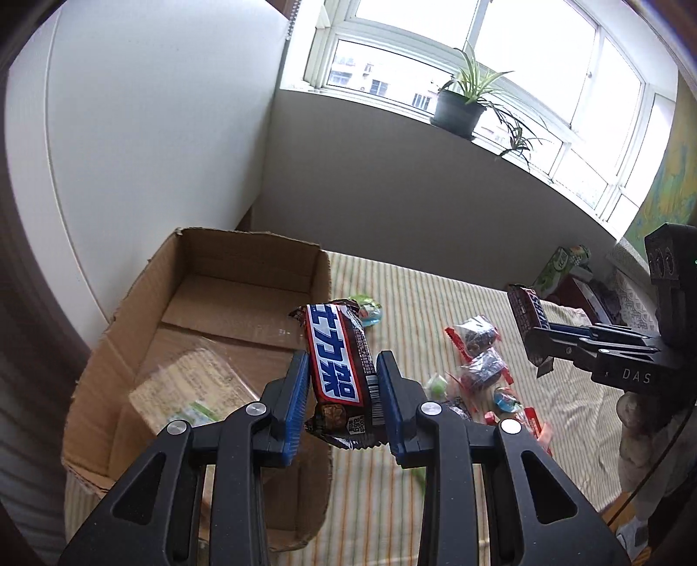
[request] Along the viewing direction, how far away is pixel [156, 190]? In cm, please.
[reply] 24
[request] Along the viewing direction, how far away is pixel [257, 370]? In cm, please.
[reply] 22
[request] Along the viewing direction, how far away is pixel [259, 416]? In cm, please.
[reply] 7
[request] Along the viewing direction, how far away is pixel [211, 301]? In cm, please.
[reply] 26
